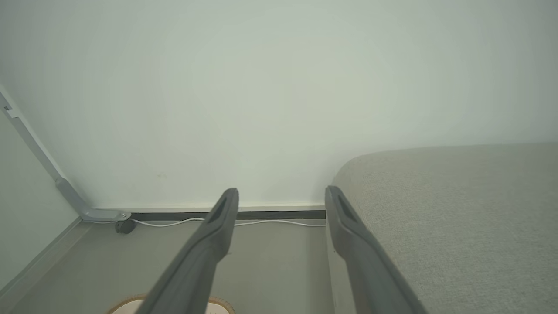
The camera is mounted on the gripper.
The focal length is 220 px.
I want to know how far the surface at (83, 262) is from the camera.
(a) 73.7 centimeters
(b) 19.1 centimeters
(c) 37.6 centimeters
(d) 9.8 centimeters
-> (a) 73.7 centimeters
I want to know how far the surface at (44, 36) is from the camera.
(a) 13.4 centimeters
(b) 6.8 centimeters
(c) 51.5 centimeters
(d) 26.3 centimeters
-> (c) 51.5 centimeters
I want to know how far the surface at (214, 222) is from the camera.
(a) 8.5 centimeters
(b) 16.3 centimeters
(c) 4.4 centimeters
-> (a) 8.5 centimeters
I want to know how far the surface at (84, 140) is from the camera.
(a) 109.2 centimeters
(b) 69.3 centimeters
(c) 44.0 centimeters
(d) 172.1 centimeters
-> (b) 69.3 centimeters
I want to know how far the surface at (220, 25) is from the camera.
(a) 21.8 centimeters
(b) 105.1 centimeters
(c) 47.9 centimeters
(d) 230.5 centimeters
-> (c) 47.9 centimeters
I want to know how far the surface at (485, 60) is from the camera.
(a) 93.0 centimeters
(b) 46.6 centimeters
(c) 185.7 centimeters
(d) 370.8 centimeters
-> (b) 46.6 centimeters
